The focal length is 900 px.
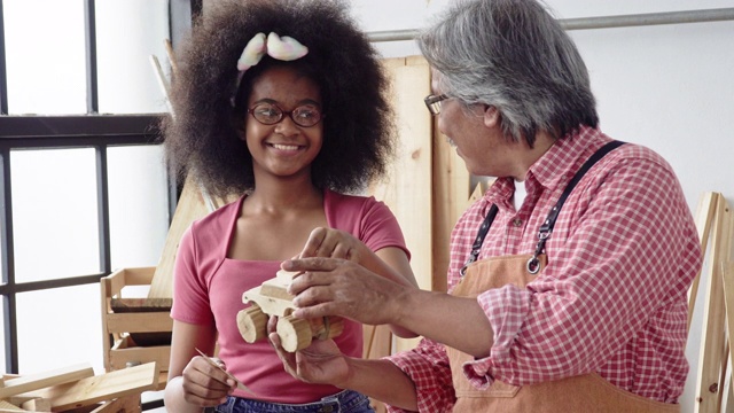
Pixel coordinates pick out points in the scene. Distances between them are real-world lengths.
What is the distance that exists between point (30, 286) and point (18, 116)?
52cm

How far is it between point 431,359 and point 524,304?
18.7 inches

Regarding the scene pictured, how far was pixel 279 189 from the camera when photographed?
75.0 inches

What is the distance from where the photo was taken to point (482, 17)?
4.74 ft

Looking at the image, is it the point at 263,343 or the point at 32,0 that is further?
the point at 32,0

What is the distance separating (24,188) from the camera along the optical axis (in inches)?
109

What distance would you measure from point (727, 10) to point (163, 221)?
2.08 meters

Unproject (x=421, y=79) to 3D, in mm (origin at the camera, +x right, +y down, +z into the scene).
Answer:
(194, -452, 3197)

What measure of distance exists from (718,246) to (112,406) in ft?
6.09

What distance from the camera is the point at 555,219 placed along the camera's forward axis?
1.42 m

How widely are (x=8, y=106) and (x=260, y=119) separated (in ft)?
4.08

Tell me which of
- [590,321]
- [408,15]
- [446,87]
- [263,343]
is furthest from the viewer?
[408,15]

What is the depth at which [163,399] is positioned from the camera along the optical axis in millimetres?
1875

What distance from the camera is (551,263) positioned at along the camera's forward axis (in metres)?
1.35

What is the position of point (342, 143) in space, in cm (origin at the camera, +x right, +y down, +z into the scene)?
(-6, -14, 207)

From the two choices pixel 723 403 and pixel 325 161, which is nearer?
pixel 325 161

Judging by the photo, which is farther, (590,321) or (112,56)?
(112,56)

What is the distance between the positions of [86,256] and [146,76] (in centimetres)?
70

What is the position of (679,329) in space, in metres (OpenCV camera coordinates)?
(0.49, 0.19, 1.41)

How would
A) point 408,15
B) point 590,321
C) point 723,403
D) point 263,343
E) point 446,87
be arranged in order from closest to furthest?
point 590,321, point 446,87, point 263,343, point 723,403, point 408,15

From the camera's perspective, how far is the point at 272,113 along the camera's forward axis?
6.00 feet

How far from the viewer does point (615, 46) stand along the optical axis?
295 cm

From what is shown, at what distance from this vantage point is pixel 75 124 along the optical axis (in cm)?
289
